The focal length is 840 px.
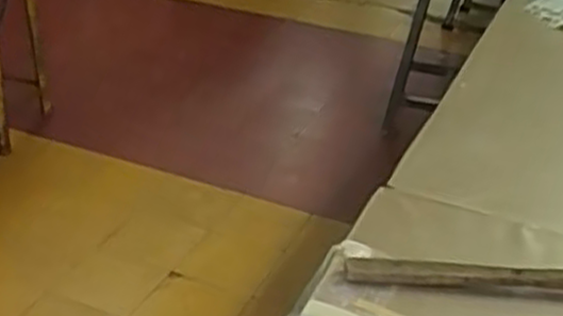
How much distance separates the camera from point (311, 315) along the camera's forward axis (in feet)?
2.082

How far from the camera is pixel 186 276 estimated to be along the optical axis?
5.907ft

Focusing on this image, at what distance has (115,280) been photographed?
179.7 cm

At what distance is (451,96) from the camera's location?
1.044m

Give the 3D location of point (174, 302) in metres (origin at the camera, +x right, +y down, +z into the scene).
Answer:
(-0.229, 0.308, 1.753)

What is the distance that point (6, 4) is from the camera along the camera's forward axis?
2.335 metres

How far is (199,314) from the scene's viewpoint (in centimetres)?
172.0

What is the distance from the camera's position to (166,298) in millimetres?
1759

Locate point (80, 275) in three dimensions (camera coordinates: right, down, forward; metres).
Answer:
(-0.444, 0.258, 1.813)

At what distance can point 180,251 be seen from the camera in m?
1.854

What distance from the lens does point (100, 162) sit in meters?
2.129
